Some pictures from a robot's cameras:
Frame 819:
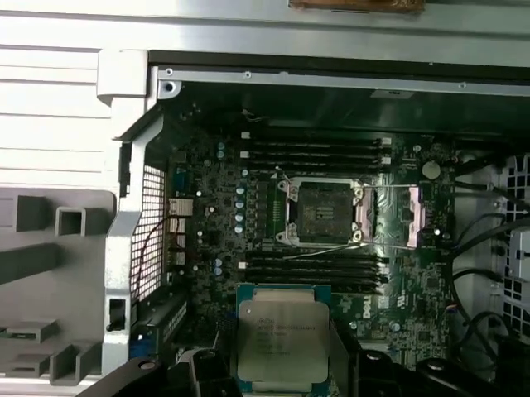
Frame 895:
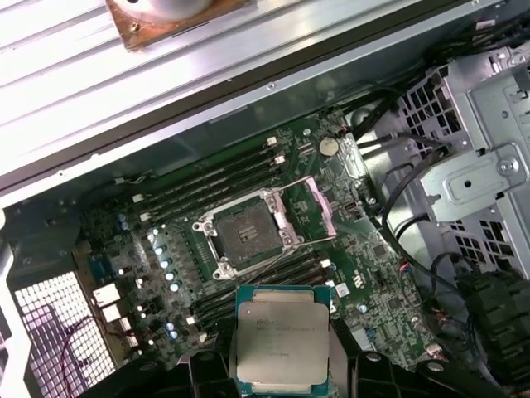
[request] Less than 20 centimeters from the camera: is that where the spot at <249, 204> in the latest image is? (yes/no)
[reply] no
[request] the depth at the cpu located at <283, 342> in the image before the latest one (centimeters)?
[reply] 15.1
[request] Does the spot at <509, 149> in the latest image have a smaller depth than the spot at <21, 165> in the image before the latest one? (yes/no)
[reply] yes
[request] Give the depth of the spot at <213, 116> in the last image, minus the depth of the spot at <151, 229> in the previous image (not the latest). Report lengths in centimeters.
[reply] -8.4
